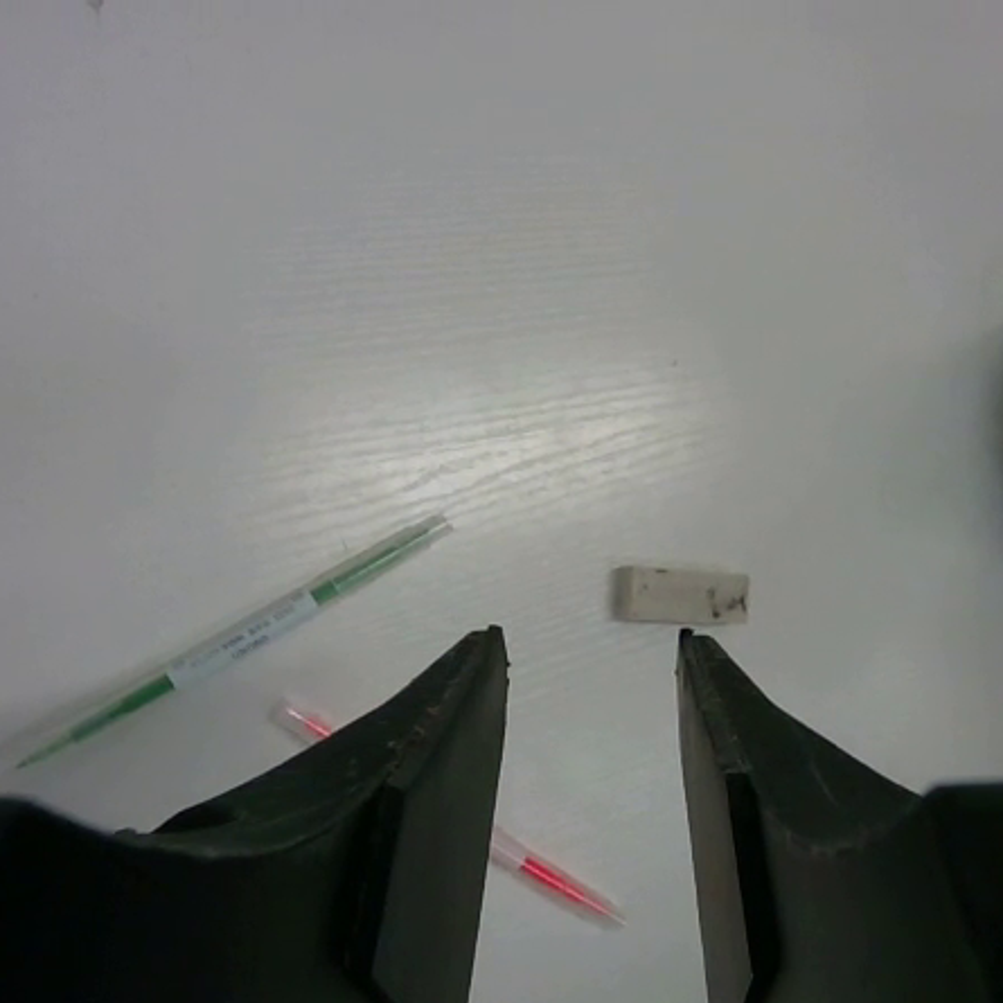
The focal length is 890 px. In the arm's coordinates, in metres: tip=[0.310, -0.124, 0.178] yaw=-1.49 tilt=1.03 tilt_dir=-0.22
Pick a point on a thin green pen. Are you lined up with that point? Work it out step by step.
Thin green pen: at (237, 643)
Going straight down, the gripper lands at: (383, 638)
Gap right in the picture ≈ -0.046 m
Gap up in the picture ≈ -0.001 m
Picture right, in the arm's axes = (cos(yaw), sin(yaw)) = (cos(-1.49), sin(-1.49)) = (0.081, -0.997)
Picture up, in the arm's axes = (-sin(yaw), cos(yaw)) = (0.997, 0.081)
Move = gap right × picture right + gap up × picture up = -0.046 × (0.081, -0.997) + (-0.001) × (0.997, 0.081) = (-0.005, 0.046) m
New position = tip + move = (0.310, -0.124) + (-0.005, 0.046) = (0.305, -0.078) m
Distance to move = √((-0.005)² + 0.046²) = 0.046 m
Lined up (within 0.02 m)? 0.046 ≥ 0.02, so no
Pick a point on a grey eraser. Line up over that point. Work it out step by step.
Grey eraser: at (681, 593)
Going straight down, the gripper lands at: (383, 638)
Gap right in the picture ≈ 0.114 m
Gap up in the picture ≈ 0.016 m
Picture right, in the arm's axes = (cos(yaw), sin(yaw)) = (cos(-1.49), sin(-1.49)) = (0.081, -0.997)
Picture up, in the arm's axes = (-sin(yaw), cos(yaw)) = (0.997, 0.081)
Move = gap right × picture right + gap up × picture up = 0.114 × (0.081, -0.997) + 0.016 × (0.997, 0.081) = (0.025, -0.112) m
New position = tip + move = (0.310, -0.124) + (0.025, -0.112) = (0.335, -0.236) m
Distance to move = √(0.025² + (-0.112)²) = 0.115 m
Lined up to begin with (within 0.02 m)? 0.115 ≥ 0.02, so no
